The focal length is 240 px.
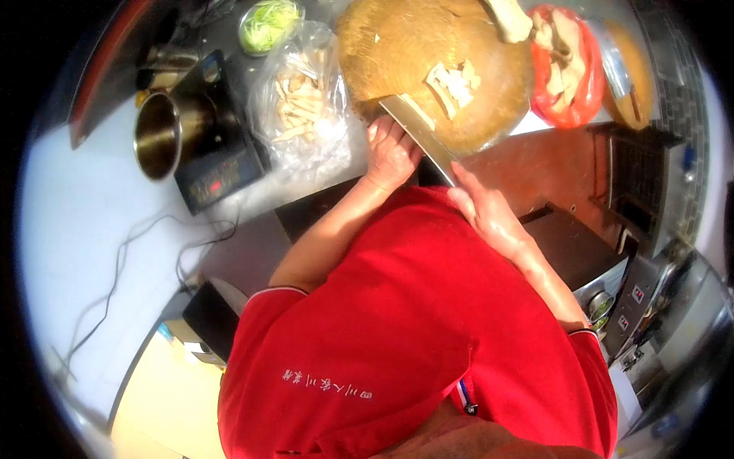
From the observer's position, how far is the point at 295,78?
0.374m

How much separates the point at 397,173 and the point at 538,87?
0.410 m

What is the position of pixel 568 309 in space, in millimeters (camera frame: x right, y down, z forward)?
(295, 120, 278)

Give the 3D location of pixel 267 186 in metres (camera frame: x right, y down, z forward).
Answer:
(-0.299, -0.126, 0.546)

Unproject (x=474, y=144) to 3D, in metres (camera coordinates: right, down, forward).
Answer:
(0.170, -0.169, 0.398)

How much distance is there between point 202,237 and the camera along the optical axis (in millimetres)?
555

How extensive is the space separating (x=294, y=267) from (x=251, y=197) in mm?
346

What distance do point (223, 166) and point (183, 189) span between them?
0.185 meters

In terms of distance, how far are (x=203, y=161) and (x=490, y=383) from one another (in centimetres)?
68.9

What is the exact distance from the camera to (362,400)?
147 mm

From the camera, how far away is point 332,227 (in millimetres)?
388

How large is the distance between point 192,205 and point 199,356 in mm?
413

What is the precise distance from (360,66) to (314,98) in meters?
0.110

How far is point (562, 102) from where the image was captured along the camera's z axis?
379 millimetres

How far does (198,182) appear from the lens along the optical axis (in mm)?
472

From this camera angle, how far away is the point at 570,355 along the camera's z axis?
162mm

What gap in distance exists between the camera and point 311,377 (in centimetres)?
16.8

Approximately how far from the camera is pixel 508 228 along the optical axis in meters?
0.302
